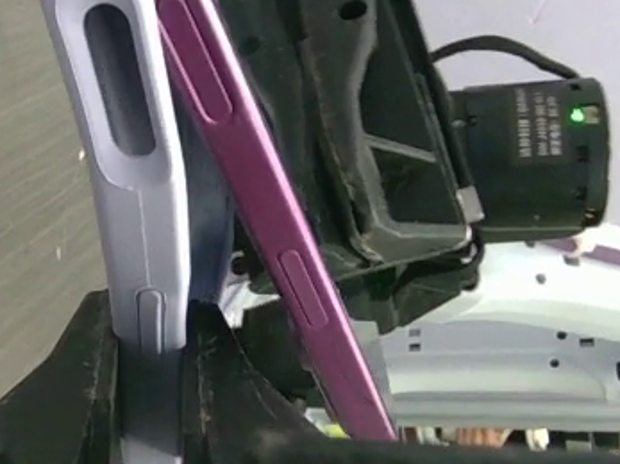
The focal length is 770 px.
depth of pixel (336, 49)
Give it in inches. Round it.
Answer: The camera is 8 inches from pixel (336, 49).
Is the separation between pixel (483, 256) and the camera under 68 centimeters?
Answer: yep
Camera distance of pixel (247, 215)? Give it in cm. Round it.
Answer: Roughly 13 centimeters from the viewpoint.
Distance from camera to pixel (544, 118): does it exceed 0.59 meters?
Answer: nope
